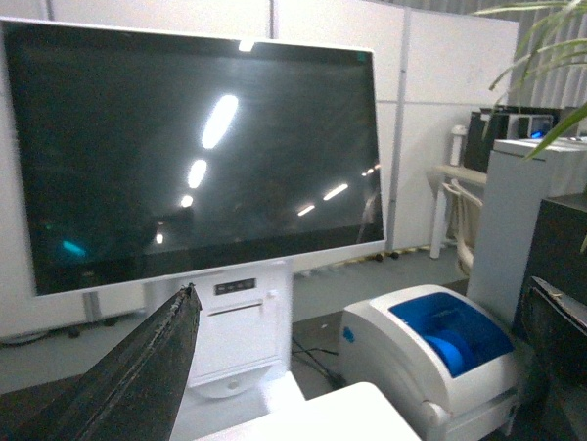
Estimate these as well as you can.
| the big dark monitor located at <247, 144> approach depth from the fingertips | 292 mm |
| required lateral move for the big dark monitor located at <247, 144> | left |
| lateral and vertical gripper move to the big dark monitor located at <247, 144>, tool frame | left: 82 mm and down: 68 mm |
